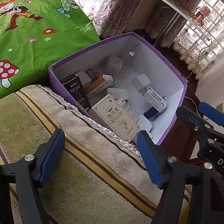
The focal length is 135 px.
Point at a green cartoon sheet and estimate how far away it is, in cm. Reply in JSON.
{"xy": [0, 37], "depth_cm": 23.3}
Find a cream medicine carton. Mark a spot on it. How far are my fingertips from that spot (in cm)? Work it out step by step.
Where the fingertips would meet: at (99, 131), depth: about 13.1 cm
Cream medicine carton: at (115, 117), depth: about 25.0 cm
Forward = object depth - fingertip depth = 25.0 - 13.1 = 11.9 cm
Right of the fingertips: about 2.9 cm
Down from the fingertips: about 0.5 cm
Distance = sqrt(forward^2 + right^2 + down^2) = sqrt(11.9^2 + 2.9^2 + 0.5^2) = 12.3 cm
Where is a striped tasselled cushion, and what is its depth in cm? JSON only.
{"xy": [84, 152], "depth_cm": 10.9}
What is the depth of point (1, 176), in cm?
5.5
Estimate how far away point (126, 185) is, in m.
0.093
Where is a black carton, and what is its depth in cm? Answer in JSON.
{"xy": [76, 89], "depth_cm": 26.0}
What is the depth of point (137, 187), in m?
0.094
